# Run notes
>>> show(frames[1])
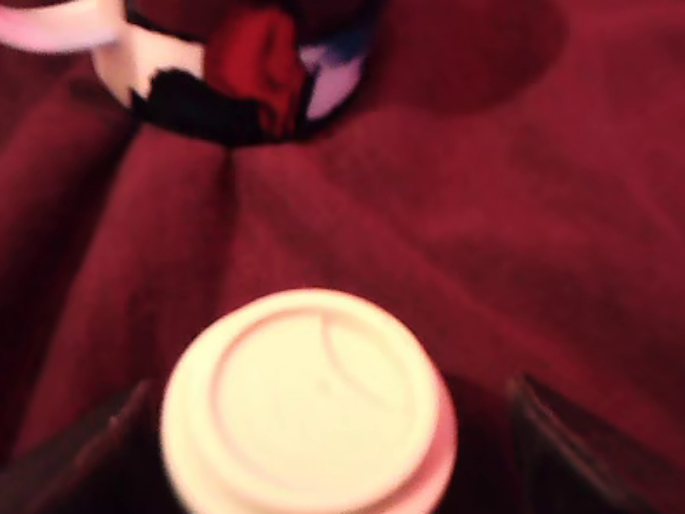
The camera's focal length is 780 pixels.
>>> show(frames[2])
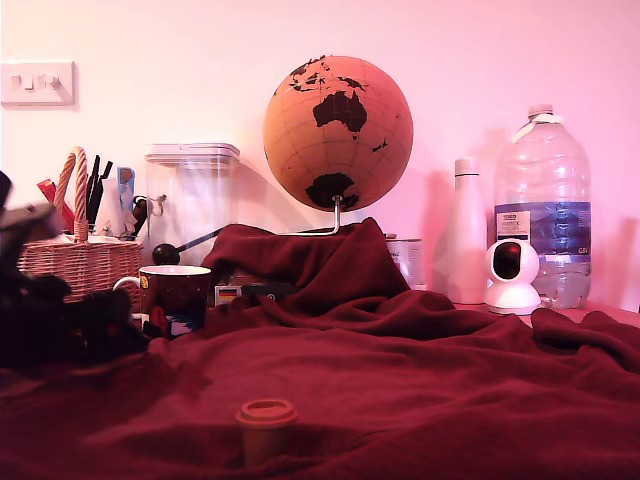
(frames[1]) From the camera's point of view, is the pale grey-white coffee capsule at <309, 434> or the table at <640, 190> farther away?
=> table
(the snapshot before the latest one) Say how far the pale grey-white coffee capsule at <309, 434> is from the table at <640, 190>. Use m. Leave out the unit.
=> 0.129
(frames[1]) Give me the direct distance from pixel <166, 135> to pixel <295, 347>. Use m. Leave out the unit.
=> 0.092
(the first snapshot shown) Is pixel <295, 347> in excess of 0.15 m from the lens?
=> No.
